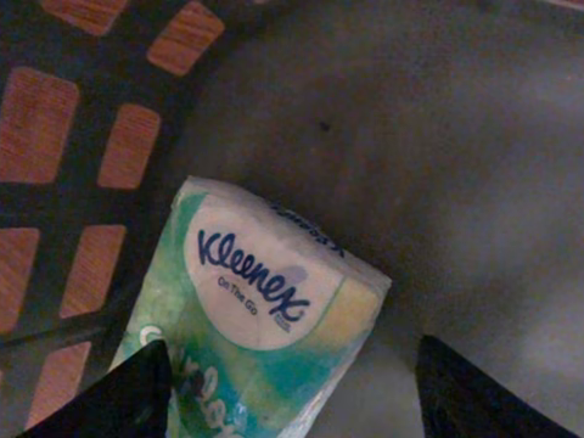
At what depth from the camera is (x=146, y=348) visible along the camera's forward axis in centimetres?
8.7

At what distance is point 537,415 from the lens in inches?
2.46

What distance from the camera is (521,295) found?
0.09 metres

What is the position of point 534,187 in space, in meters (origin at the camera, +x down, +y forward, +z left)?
(-0.007, 0.088, -0.055)

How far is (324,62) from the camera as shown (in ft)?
0.34

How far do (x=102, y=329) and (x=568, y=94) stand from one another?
0.443 ft

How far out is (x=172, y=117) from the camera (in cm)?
10.9

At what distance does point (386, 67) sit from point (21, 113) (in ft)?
0.27

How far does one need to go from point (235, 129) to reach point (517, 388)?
9.9 cm

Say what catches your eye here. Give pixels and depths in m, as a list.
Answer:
- dark basket (84, 112): 0.087 m

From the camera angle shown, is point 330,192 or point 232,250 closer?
point 232,250

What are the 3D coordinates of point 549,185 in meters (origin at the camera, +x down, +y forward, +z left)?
(-0.007, 0.087, -0.058)

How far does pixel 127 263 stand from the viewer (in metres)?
0.12

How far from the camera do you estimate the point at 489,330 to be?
9.4 centimetres

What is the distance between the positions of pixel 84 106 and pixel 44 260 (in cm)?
3.8

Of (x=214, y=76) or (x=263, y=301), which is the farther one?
(x=214, y=76)

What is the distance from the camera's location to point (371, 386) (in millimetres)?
105
